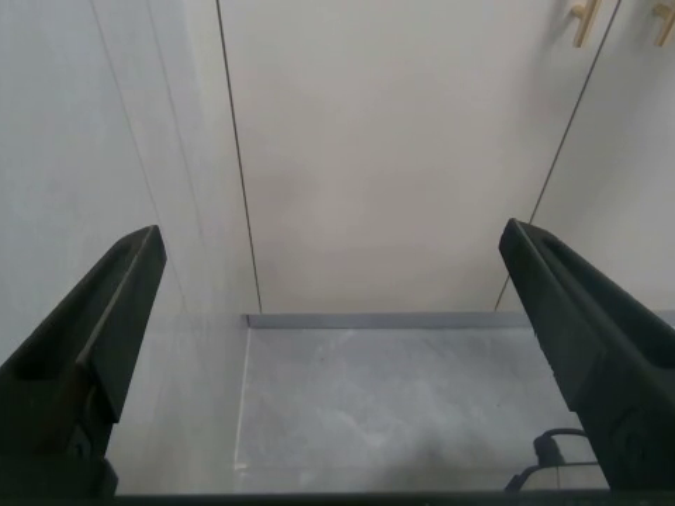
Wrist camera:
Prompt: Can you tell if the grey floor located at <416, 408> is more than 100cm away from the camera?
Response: No

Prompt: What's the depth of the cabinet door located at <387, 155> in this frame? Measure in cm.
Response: I'd say 57.9cm.

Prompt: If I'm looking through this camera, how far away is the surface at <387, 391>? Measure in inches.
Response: The surface at <387, 391> sits about 32.0in away.

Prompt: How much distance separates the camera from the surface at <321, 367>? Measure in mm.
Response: It's roughly 838mm from the lens.

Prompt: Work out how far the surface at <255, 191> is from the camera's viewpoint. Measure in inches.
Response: Somewhere near 23.9in.

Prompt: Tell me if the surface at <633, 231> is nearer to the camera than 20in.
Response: No

